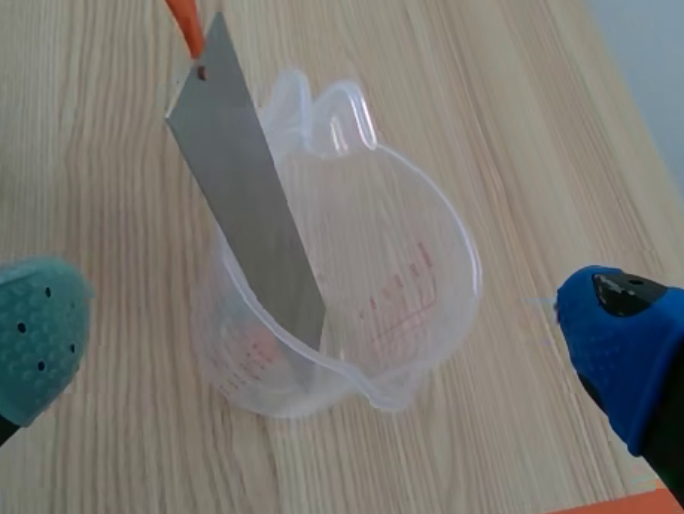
Between point 14,27 and the metal plate located at 243,201, how far is it (centimetres)? Leave out the unit.
=> 18.5
The metal plate located at 243,201 or point 81,210: which one is nearer the camera?
=> metal plate located at 243,201
Relative to the wooden table located at 14,112, how far back does point 578,197 sit (centimetres)? Leave out the unit.
=> 15.9
How far is the wooden table located at 14,112 from point 285,470 (centimetres)? Leave out the unit.
=> 19.0
the depth at point 494,282 (centimetres)? Leave out the unit.
=> 33.7
